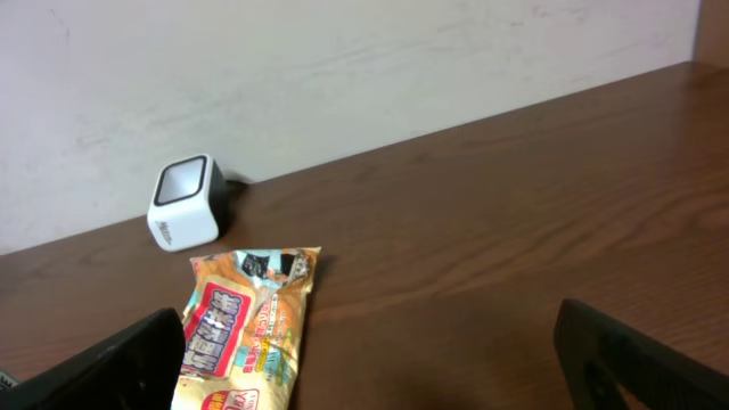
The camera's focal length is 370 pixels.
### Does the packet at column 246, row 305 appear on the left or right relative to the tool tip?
Left

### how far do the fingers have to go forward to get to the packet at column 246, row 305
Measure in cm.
About 17.7 cm

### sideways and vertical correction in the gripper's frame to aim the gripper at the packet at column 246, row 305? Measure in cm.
Left: 9.8 cm, down: 13.8 cm

